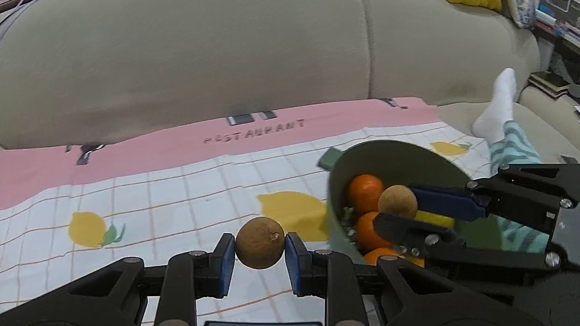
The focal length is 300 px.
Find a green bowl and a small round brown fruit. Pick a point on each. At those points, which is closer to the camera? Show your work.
Green bowl: pixel (402, 158), depth ≈ 32.3 cm
Small round brown fruit: pixel (260, 242), depth ≈ 14.3 cm
Comparison: 14.3 < 32.3
Answer: small round brown fruit
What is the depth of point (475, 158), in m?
0.415
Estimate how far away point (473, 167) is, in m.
0.400
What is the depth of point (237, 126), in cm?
48.4
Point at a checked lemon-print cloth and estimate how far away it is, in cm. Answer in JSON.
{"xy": [165, 206], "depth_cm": 33.8}
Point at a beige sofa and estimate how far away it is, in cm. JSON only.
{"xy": [181, 53], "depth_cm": 46.2}
